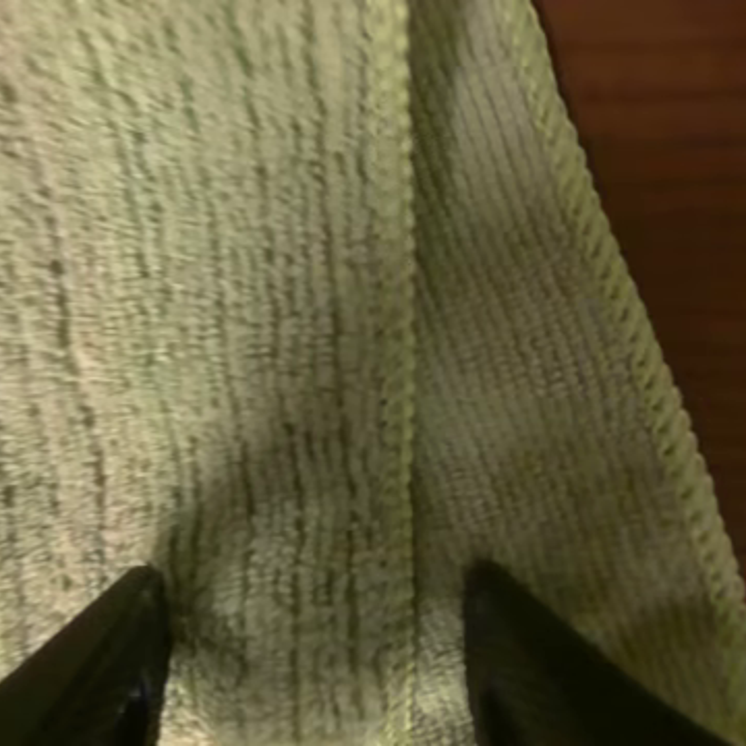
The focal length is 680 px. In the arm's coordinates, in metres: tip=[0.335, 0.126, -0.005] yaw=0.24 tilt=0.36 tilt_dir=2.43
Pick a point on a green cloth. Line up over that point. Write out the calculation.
Green cloth: at (139, 282)
Spot straight below the gripper: (305, 616)
Gap right in the image ≈ -0.020 m
Gap up in the image ≈ 0.047 m
Image right, in the arm's axes = (cos(yaw), sin(yaw)) = (cos(0.24), sin(0.24)) = (0.971, 0.238)
Image up, in the arm's axes = (-sin(yaw), cos(yaw)) = (-0.238, 0.971)
Move = gap right × image right + gap up × image up = -0.020 × (0.971, 0.238) + 0.047 × (-0.238, 0.971) = (-0.031, 0.041) m
Target = tip + move = (0.335, 0.126) + (-0.031, 0.041) = (0.304, 0.167) m
Length of the move = √((-0.031)² + 0.041²) = 0.051 m
Lined up already (within 0.02 m)? 0.051 ≥ 0.02, so no
